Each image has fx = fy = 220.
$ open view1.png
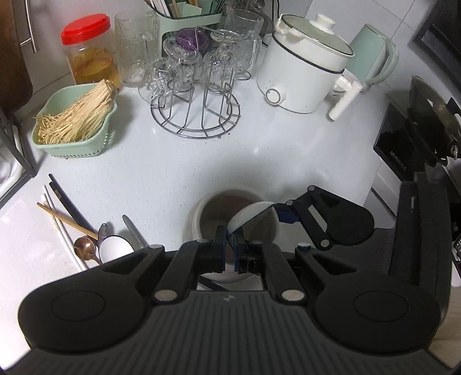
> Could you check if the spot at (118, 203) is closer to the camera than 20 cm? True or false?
False
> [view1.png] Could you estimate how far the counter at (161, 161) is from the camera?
32.0 cm
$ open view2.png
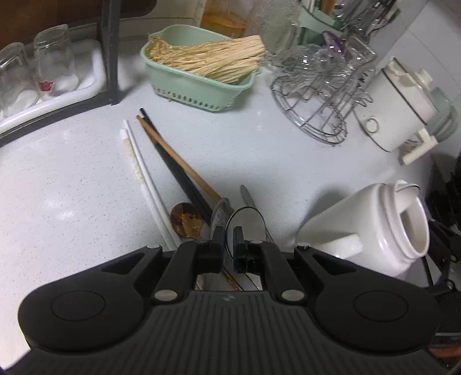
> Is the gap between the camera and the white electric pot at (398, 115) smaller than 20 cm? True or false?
False
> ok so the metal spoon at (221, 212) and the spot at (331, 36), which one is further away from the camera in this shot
The spot at (331, 36)
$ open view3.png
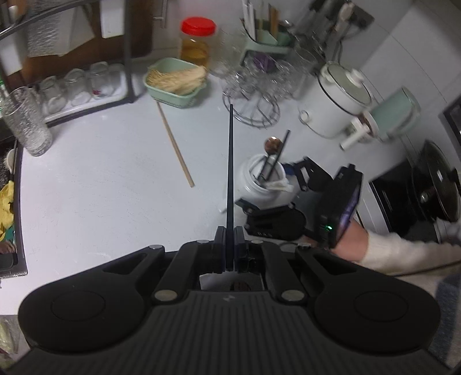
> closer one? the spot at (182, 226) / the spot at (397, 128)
The spot at (182, 226)
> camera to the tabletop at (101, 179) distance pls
38.6 cm
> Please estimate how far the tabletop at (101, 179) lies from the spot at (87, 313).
41.1 cm
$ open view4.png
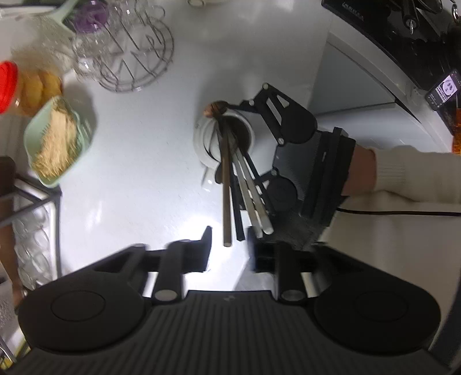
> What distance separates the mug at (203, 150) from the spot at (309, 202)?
14.7 cm
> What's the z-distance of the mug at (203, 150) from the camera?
27.5 cm
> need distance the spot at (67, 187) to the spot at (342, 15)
75.5 cm
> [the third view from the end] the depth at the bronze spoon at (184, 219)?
18.1 cm
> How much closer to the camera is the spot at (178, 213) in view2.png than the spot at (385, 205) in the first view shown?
27.7 cm
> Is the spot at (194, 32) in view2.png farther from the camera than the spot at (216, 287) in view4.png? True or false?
False
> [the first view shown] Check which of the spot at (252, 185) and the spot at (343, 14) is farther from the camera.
The spot at (343, 14)
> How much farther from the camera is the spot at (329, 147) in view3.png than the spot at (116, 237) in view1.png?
39.3 cm
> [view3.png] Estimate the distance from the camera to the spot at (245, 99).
58.8 cm
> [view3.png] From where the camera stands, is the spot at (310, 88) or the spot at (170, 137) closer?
The spot at (170, 137)
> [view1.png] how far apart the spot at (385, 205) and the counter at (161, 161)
54.1 cm
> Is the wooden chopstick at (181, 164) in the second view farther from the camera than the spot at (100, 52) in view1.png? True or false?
False
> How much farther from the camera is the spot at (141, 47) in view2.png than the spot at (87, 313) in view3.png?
25.5 cm
